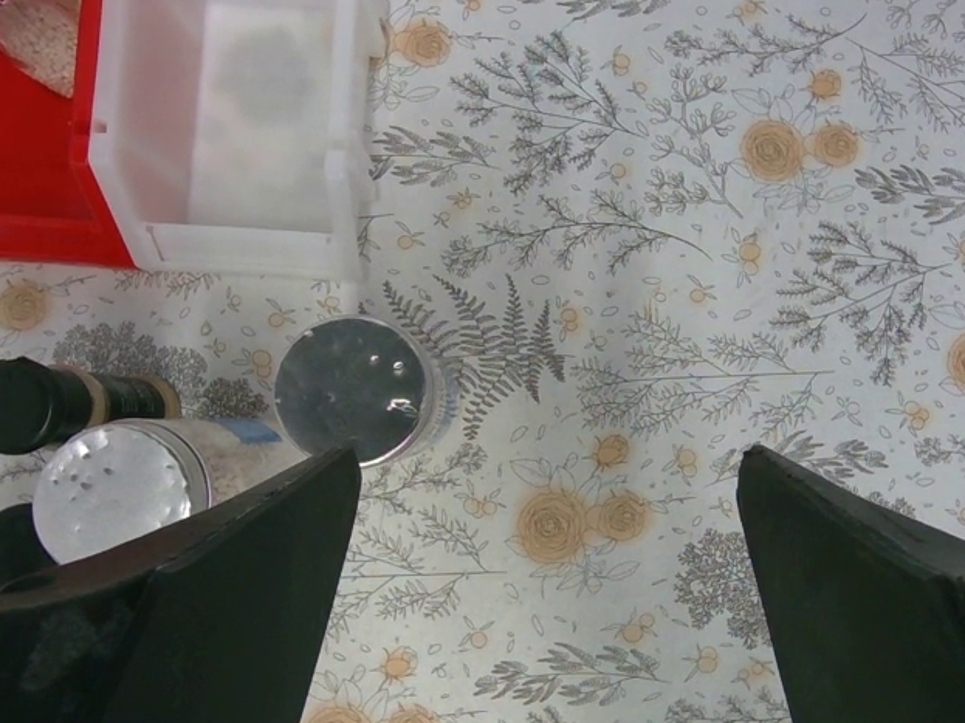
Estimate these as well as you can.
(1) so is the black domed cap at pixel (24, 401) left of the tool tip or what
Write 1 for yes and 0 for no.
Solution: 1
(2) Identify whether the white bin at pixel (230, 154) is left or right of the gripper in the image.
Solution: Left.
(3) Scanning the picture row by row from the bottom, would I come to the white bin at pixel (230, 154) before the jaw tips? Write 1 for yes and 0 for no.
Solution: 0.
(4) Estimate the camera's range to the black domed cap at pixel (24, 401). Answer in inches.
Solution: 11.0 inches.
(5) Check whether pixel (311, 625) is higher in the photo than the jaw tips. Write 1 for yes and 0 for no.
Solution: 0.
